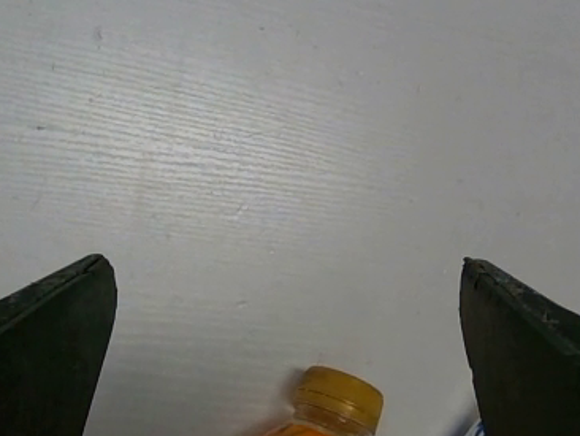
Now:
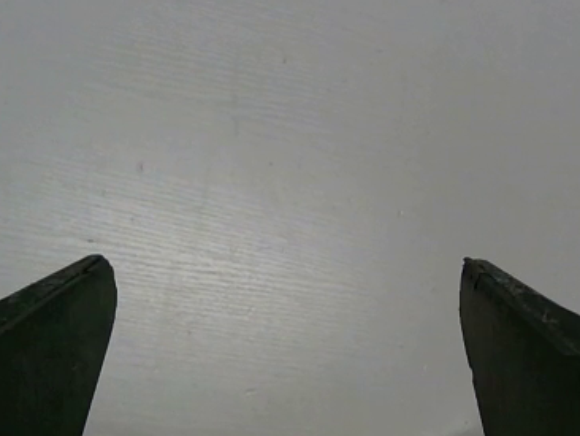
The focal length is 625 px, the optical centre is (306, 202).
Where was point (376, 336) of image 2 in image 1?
[389, 237]
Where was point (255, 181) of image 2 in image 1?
[243, 51]
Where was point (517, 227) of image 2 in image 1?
[556, 106]
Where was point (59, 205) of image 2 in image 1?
out of view
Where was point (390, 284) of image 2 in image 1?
[406, 175]
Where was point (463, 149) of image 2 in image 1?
[496, 10]
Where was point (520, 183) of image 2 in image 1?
[562, 52]
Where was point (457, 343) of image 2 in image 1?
[482, 242]
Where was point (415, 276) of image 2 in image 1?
[436, 165]
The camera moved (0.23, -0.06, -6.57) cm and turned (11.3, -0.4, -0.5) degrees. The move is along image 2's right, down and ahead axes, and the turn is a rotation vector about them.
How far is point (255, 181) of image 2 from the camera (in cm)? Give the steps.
In image 1: (243, 51)
Lens distortion: small
Without the rotation = (243, 51) rotated by (-11.3, 0.4, 0.5) degrees = (250, 177)
Parallax in x = 250 - 255 = -5 px, too small to triangulate
Depth ≈ 38.5 cm
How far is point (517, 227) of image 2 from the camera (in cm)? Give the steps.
In image 1: (556, 106)
Lens distortion: small
Without the rotation = (556, 106) rotated by (-11.3, 0.4, 0.5) degrees = (559, 232)
Parallax in x = 559 - 517 = 42 px
Pixels from centre = 559 - 306 = 253 px
Depth = (focal length · move right - pixels from centre · move ahead) / parallax = (625 · 0.23 - 253 · (-6.57)) / 42 = (143.75 - (-1662.21)) / 42 = 1805.96 / 42 = 43.0 cm
